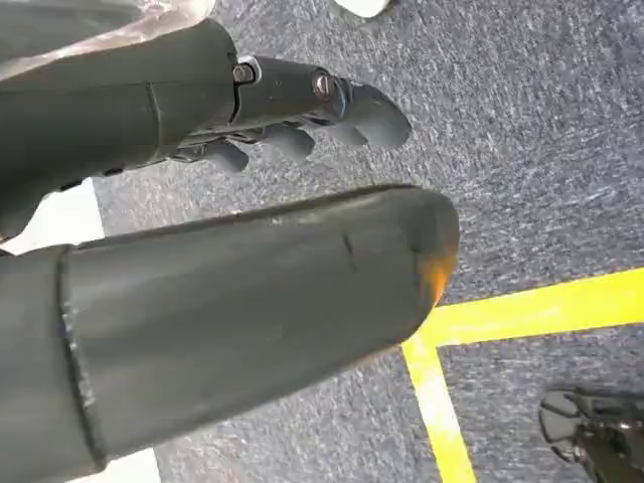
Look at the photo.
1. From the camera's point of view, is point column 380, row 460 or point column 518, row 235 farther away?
I'd go with point column 380, row 460.
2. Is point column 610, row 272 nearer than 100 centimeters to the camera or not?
Yes.
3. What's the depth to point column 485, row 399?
64.0 centimeters, roughly.
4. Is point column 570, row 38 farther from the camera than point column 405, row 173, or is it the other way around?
Point column 405, row 173, I'd say.
